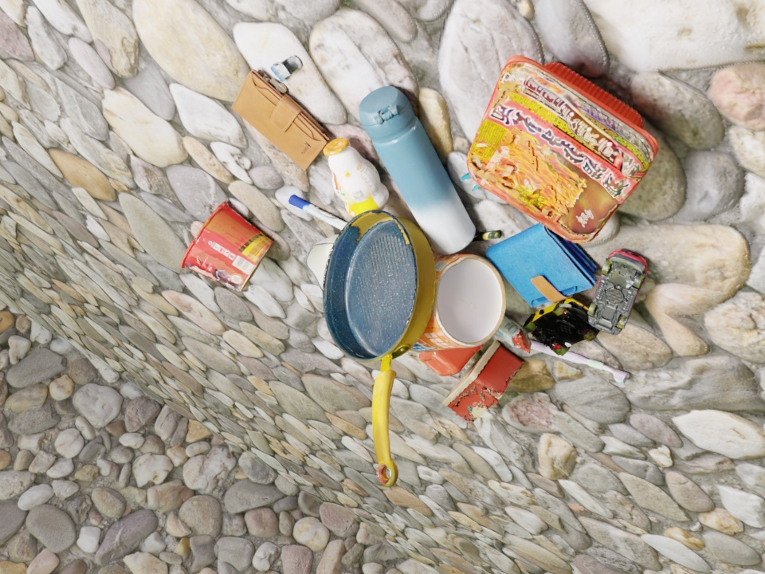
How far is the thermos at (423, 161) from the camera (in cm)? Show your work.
Opposite edges: (374, 90), (458, 251)
Real size across the line of sight ~ 22.3 cm
Size in the image = sqrt((458 - 374)**2 + (251 - 90)**2) = 182 px
Focal length ~ 730 px
Depth = focal length * real size / size in the image = 730 * 22.3 / 182 = 89.4 cm
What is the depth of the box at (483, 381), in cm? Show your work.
Opposite edges: (511, 351), (460, 416)
Real size across the line of sight ~ 13.8 cm
Size in the image = sqrt((511 - 460)**2 + (416 - 351)**2) = 83 px
Depth = focal length * real size / size in the image = 730 * 13.8 / 83 = 121.4 cm
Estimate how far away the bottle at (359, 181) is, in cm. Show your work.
Opposite edges: (333, 139), (372, 210)
Real size across the line of sight ~ 10.8 cm
Size in the image = sqrt((372 - 333)**2 + (210 - 139)**2) = 81 px
Depth = focal length * real size / size in the image = 730 * 10.8 / 81 = 97.3 cm
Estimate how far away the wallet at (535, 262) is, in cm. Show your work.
Opposite edges: (486, 251), (596, 282)
Real size across the line of sight ~ 14.7 cm
Size in the image = sqrt((596 - 486)**2 + (282 - 251)**2) = 114 px
Depth = focal length * real size / size in the image = 730 * 14.7 / 114 = 94.1 cm
